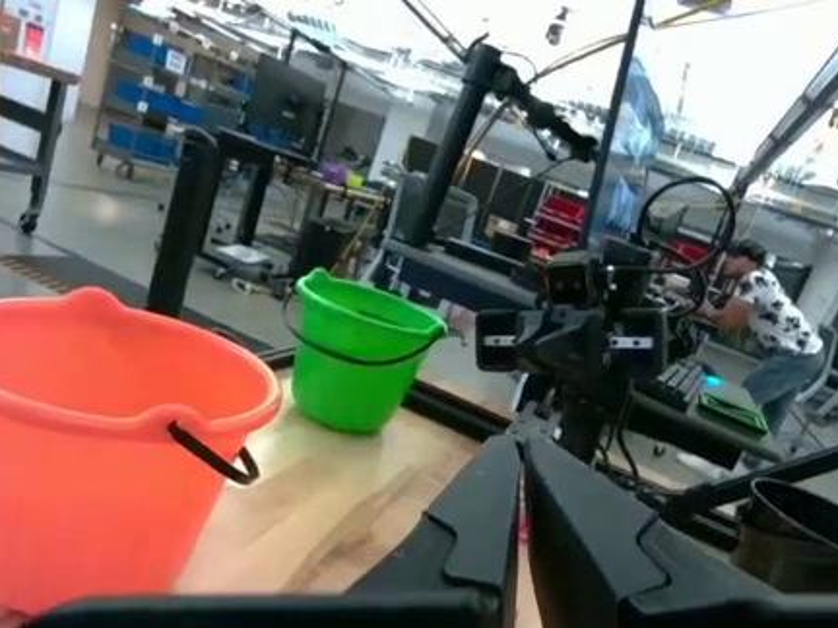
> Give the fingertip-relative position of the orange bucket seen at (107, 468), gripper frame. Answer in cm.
17.1 centimeters left, 8.7 centimeters down, 14.8 centimeters forward.
